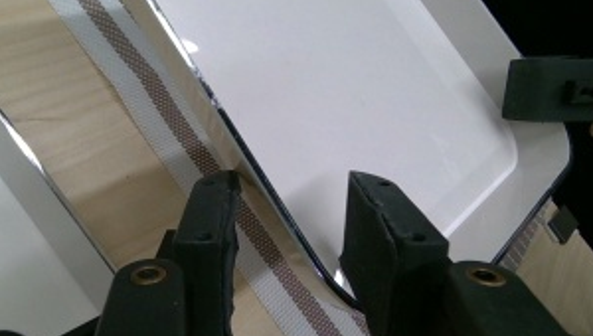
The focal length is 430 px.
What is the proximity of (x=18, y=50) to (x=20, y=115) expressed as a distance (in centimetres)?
3.6

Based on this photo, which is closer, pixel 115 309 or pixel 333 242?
pixel 115 309

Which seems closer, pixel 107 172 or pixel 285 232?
pixel 285 232

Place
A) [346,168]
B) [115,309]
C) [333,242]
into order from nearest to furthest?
[115,309], [333,242], [346,168]

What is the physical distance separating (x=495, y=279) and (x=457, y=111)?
13.5 centimetres

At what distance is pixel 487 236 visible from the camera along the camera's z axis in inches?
6.59

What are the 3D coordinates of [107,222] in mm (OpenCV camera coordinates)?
(-78, 22, 170)

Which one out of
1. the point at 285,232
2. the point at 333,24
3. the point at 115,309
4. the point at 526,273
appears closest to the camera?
the point at 115,309

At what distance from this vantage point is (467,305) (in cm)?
6.3

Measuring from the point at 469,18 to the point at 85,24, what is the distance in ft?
0.602

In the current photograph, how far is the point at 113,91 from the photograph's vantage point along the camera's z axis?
0.666ft

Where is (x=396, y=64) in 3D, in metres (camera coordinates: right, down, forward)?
(0.041, -0.043, 0.185)

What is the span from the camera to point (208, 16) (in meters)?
0.146

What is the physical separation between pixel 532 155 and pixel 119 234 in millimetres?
185

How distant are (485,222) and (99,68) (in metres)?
0.186

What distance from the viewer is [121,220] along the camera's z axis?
17.4 cm

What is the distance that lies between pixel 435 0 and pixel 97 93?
0.527 feet

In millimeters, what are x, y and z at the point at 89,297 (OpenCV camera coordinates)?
(-74, 47, 146)

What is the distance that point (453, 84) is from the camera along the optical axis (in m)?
0.196

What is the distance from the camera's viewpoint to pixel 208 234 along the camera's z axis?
0.246 ft

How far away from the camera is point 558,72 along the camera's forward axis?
0.168m

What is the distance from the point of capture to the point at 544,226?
36.2cm

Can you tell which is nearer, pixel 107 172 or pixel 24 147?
pixel 24 147
